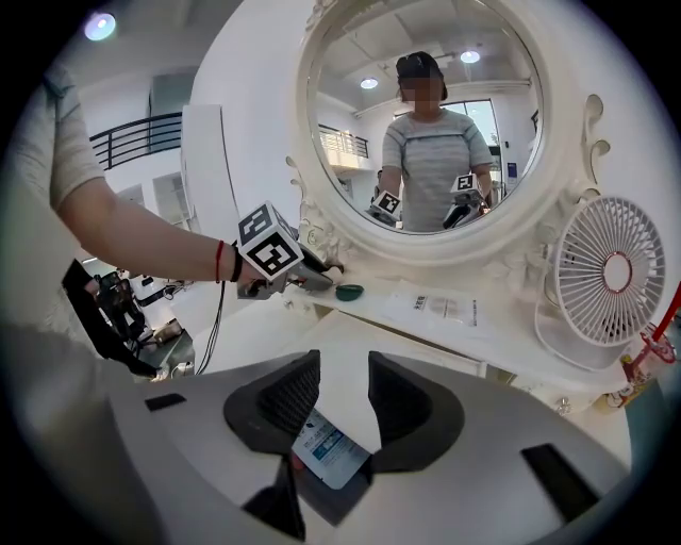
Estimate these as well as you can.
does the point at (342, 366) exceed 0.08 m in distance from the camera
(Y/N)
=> Y.
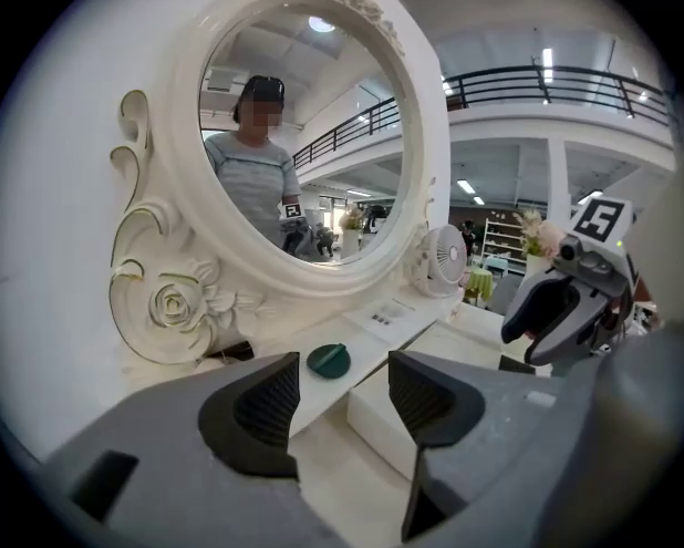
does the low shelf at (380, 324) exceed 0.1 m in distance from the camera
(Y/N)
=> Y.
